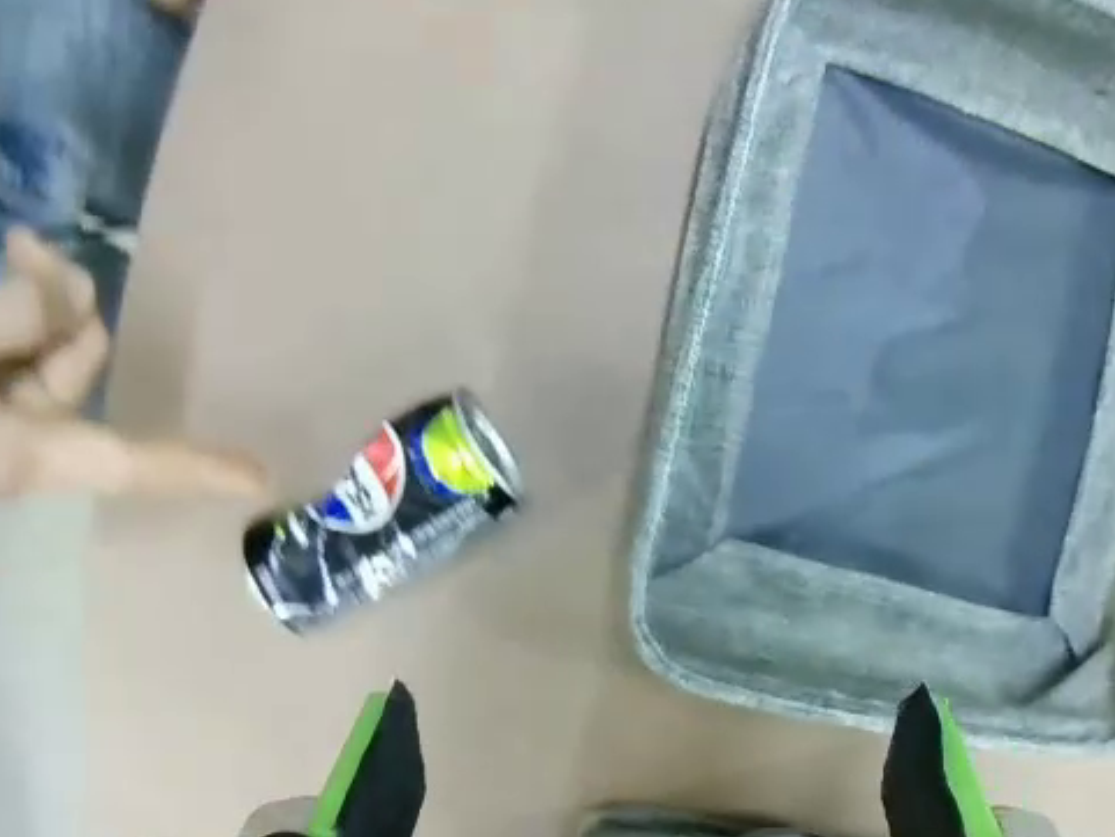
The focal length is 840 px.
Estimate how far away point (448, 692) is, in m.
0.36
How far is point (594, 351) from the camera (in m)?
0.34
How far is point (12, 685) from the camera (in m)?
1.23
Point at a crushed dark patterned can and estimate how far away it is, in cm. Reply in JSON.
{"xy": [379, 515], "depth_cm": 30.5}
